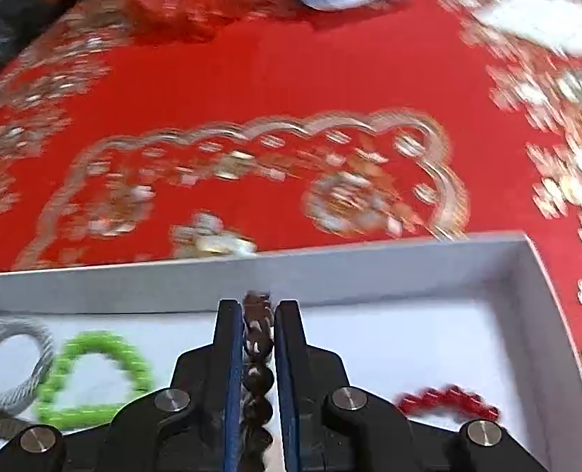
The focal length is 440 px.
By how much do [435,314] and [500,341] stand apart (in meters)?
0.03

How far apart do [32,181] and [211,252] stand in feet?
0.63

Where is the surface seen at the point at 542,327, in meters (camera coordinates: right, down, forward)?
(0.103, 0.039, 0.154)

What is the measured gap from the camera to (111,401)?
182 millimetres

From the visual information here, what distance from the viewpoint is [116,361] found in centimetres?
19.6

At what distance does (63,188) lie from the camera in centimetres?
29.9

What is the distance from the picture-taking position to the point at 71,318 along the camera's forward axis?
0.22 metres

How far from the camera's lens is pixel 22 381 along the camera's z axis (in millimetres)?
192

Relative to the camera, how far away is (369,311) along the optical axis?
196 millimetres

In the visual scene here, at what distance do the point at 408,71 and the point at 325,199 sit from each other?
6.08 inches

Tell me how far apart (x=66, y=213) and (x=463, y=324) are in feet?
0.86

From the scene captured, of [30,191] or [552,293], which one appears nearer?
[552,293]

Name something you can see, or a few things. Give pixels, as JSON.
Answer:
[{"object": "red bead bracelet", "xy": [446, 401]}, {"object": "dark bead bracelet", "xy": [256, 401]}]

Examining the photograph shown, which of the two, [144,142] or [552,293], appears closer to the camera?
[552,293]

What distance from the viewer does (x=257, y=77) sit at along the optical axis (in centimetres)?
35.3

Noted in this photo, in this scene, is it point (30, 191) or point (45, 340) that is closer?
point (45, 340)

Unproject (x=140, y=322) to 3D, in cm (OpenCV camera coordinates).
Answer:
(-7.5, 4.5, 20.9)

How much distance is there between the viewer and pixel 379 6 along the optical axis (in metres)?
0.42
